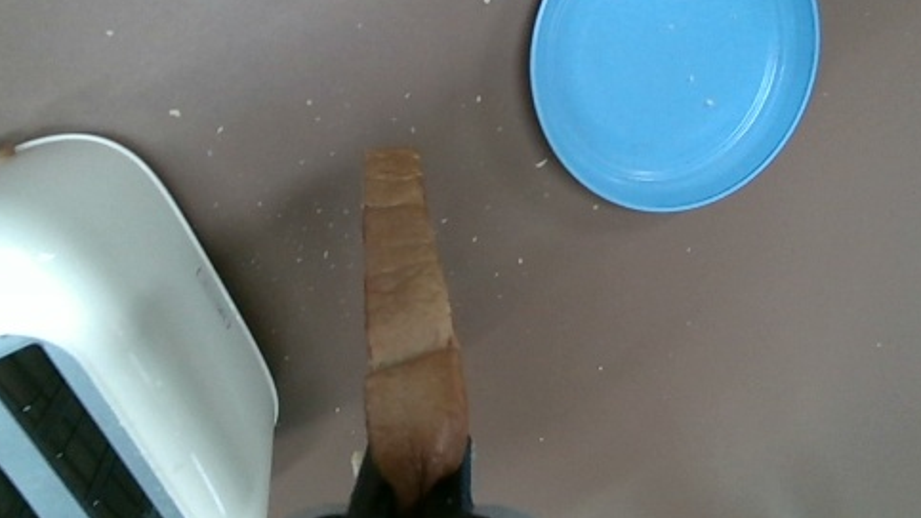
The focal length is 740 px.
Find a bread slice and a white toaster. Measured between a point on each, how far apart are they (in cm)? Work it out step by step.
Bread slice: pixel (416, 419), depth ≈ 13.2 cm
White toaster: pixel (96, 366), depth ≈ 28.9 cm
Offset in the image plane ≈ 13.9 cm
Depth offset = 28.9 − 13.2 = 15.7 cm
Distance = √(offset in the image plane² + depth offset²) = √(13.9² + 15.7²) = 21.0 cm
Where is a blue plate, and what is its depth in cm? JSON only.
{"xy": [675, 29], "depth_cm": 47.6}
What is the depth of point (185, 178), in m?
0.436
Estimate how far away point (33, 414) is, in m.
0.306
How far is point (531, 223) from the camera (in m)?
0.495
